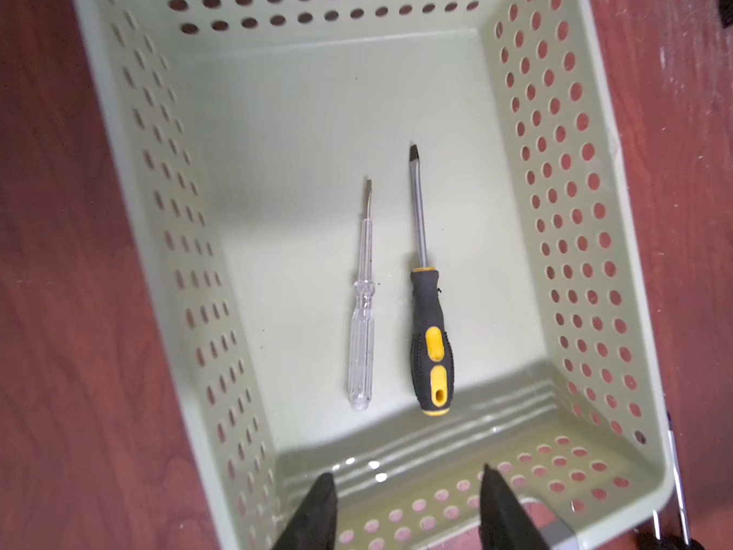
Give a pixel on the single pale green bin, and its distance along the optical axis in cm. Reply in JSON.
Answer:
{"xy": [563, 167], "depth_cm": 19.5}

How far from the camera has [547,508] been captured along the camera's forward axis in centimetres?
18.4

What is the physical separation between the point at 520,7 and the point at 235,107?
0.176 meters

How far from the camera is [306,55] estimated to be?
0.229 meters

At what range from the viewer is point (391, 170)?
9.21 inches

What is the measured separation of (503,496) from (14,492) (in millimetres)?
260

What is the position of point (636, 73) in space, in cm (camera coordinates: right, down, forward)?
(21.2, -14.8, 25.7)

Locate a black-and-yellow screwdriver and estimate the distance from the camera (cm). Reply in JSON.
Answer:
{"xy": [430, 337], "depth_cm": 21.6}

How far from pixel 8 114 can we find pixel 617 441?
0.373 metres

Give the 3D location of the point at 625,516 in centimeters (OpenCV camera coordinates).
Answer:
(12.9, 11.3, 16.5)

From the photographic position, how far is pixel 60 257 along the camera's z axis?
0.218 m

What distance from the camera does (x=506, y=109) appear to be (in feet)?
0.759

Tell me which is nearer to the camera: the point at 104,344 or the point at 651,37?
the point at 104,344

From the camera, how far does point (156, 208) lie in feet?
0.509

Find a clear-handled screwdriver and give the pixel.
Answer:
(361, 307)

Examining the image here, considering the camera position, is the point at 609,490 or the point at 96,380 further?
the point at 96,380

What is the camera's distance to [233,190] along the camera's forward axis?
225 millimetres

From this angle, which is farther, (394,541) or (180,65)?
(180,65)

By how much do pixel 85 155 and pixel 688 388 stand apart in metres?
0.440

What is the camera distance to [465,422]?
0.784 feet
